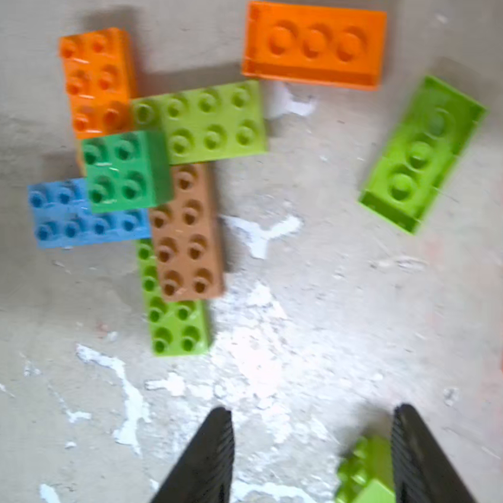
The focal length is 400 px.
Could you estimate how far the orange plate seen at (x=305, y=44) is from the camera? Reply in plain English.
In camera coordinates, the orange plate seen at (x=305, y=44) has a depth of 186 millimeters.
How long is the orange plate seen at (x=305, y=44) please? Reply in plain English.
Tip to tip, the orange plate seen at (x=305, y=44) measures about 64 millimeters.
